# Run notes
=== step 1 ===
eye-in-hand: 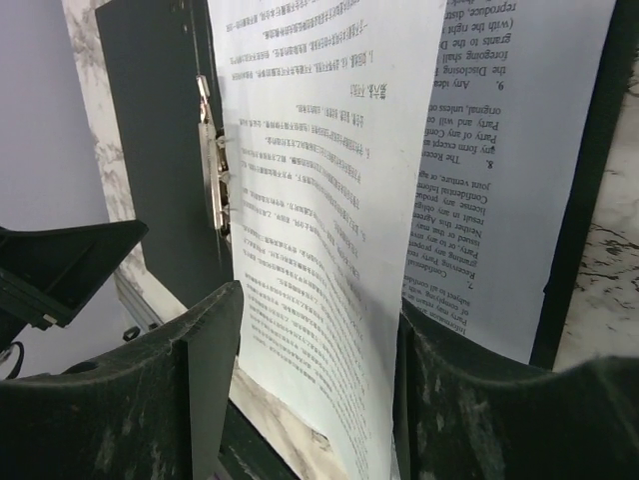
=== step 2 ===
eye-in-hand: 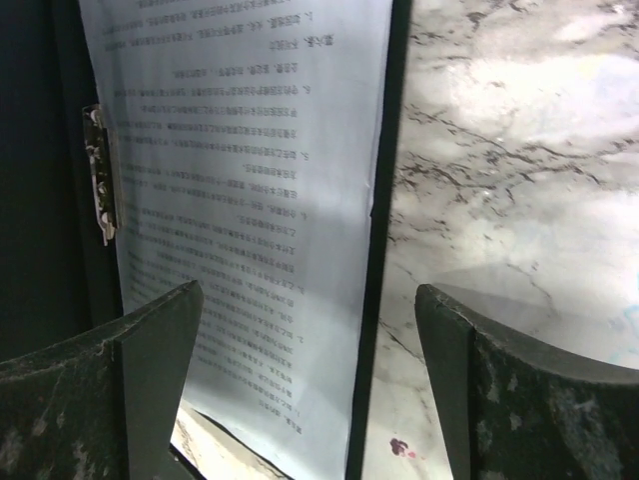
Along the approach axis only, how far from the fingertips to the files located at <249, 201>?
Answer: Approximately 5.7 cm.
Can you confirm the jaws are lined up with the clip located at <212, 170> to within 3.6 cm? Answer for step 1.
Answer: No.
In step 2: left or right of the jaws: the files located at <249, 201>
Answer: From what I can see, left.
